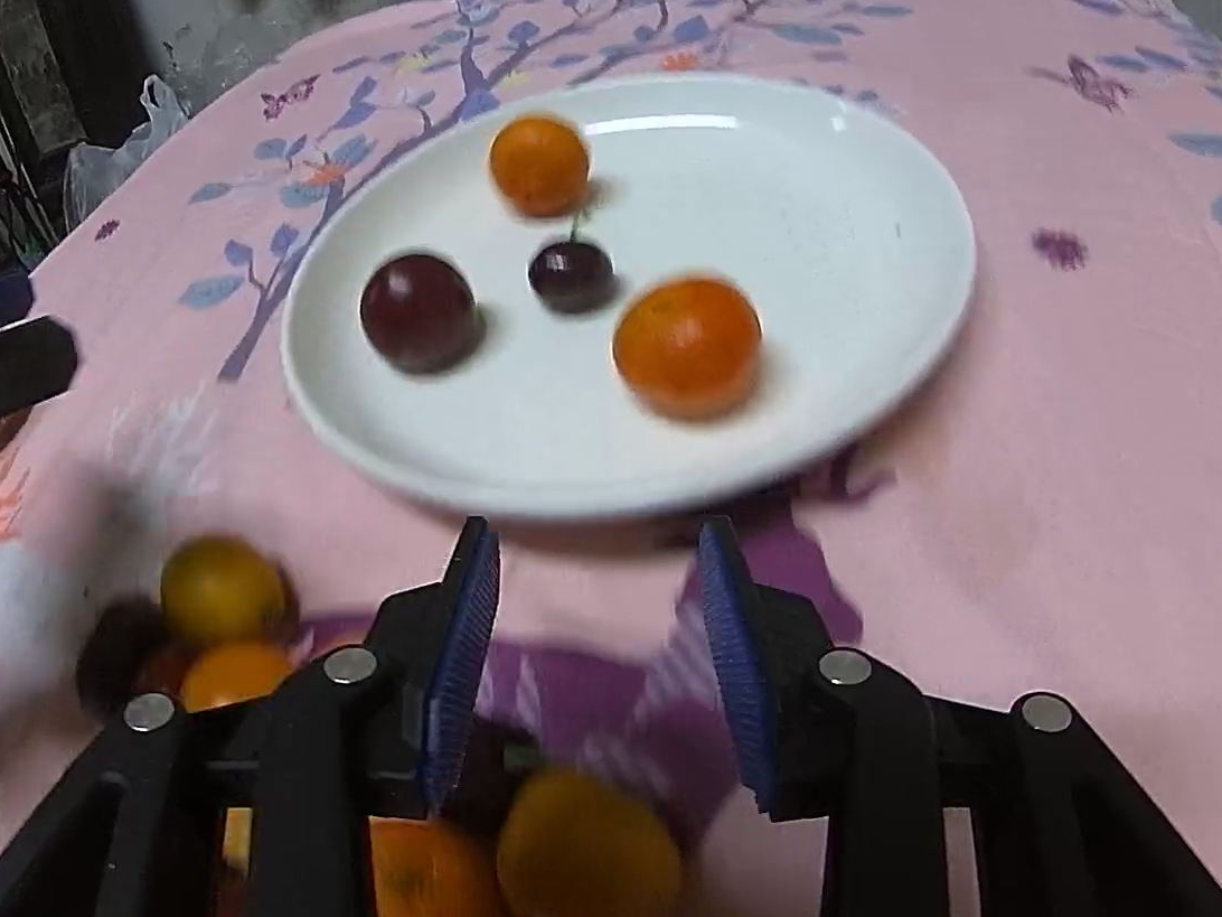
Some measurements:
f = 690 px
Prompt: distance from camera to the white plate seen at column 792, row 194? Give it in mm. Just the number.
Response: 282

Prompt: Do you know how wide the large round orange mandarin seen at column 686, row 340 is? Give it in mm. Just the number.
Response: 43

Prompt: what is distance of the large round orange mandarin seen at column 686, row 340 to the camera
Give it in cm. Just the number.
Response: 18.8

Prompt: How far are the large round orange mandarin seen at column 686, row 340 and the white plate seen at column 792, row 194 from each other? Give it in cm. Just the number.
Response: 12.9

